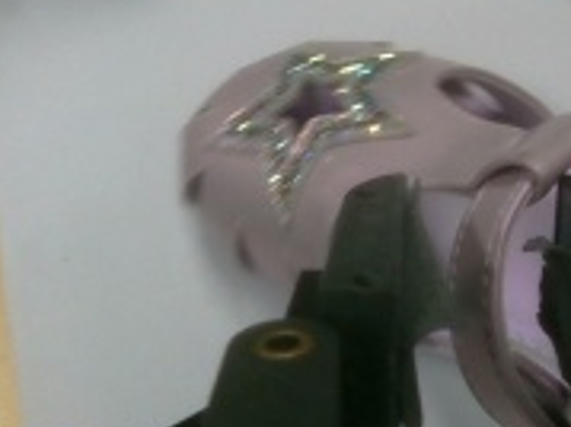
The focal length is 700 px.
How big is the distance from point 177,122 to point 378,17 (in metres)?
0.073

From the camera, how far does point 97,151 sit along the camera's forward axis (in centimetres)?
22.8

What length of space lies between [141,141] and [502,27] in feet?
0.387

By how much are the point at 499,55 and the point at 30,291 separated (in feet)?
0.493

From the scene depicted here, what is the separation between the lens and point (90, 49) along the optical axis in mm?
256

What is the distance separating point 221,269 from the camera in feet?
0.629

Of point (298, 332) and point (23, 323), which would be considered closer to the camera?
point (298, 332)

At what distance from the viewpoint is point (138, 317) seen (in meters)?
0.192

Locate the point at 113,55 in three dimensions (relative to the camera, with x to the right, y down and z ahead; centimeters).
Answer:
(-5.8, -5.5, 25.1)

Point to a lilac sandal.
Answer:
[381,144]

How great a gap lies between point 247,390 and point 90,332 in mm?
138

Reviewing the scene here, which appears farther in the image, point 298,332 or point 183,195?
point 183,195

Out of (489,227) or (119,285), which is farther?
(119,285)

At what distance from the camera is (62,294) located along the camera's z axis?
203mm

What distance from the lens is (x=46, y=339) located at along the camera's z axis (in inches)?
7.76

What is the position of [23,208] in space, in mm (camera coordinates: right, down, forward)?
(-76, -2, 224)

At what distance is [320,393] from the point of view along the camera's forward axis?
2.47 inches

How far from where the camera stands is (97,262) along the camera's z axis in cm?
20.5
